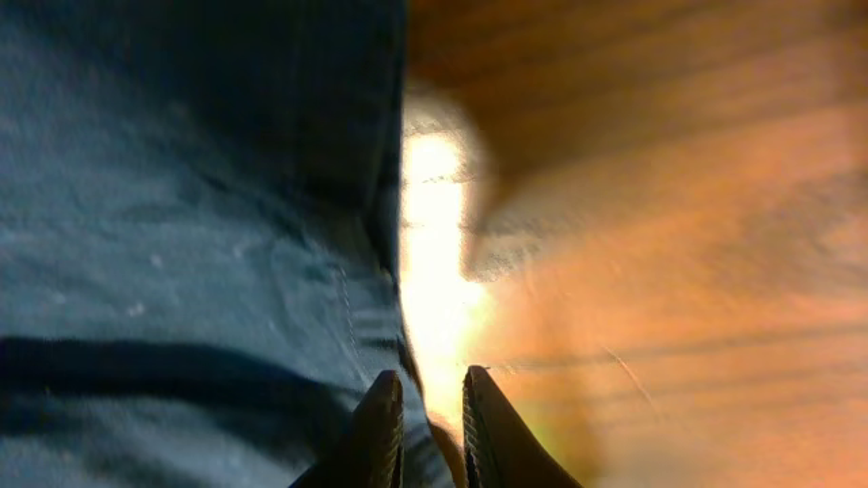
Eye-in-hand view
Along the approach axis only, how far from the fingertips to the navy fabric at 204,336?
The forward distance from the fingertips along the gripper's pointing direction to the navy fabric at 204,336 is 21mm.

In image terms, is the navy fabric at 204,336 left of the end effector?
yep

